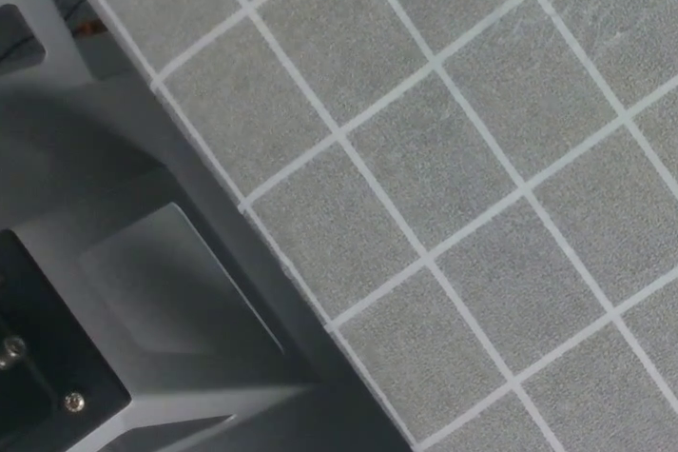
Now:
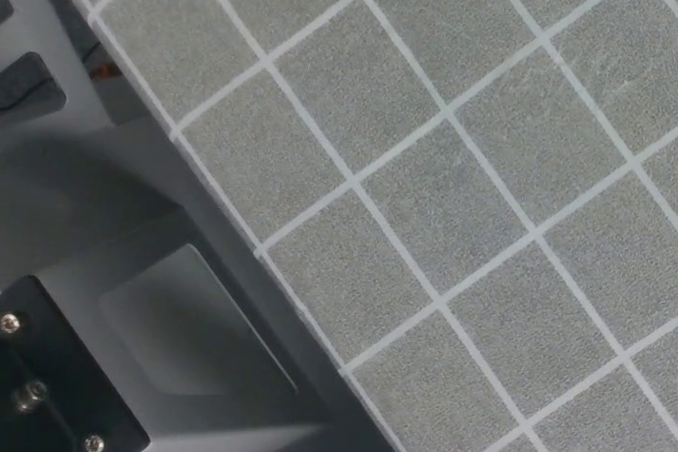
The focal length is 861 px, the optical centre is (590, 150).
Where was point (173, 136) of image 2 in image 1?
[154, 86]
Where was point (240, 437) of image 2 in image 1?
[223, 396]
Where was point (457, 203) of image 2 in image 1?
[445, 157]
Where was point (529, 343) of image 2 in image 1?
[517, 299]
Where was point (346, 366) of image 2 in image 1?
[332, 323]
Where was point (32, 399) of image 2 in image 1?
[10, 355]
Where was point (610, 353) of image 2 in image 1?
[600, 310]
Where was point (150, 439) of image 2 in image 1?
[131, 397]
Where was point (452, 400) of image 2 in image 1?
[439, 355]
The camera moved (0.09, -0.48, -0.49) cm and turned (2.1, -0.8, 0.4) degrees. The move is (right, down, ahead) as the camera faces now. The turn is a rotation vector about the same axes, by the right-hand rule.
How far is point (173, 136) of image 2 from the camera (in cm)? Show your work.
Match in image 1: (154, 86)
Lens distortion: small
With the camera's turn undone = (154, 86) rotated by (-2.1, 0.8, -0.4) degrees = (170, 121)
Shift in y = 121 - 136 = -15 px
Pixels from centre = 121 - 150 = -29 px
Depth = (focal length * move down - pixels from centre * move ahead) / shift = (861 * (-0.48) - (-29) * (-0.49)) / (-15) = (-413.28 - 14.21) / (-15) = -427.49 / (-15) = 28.5 cm
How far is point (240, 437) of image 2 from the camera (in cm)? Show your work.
Match in image 1: (223, 396)
Lens distortion: small
With the camera's turn undone = (223, 396) rotated by (-2.1, 0.8, -0.4) degrees = (235, 431)
Shift in y = 431 - 437 = -6 px, too small to triangulate
Depth by eye ≈ 39.9 cm
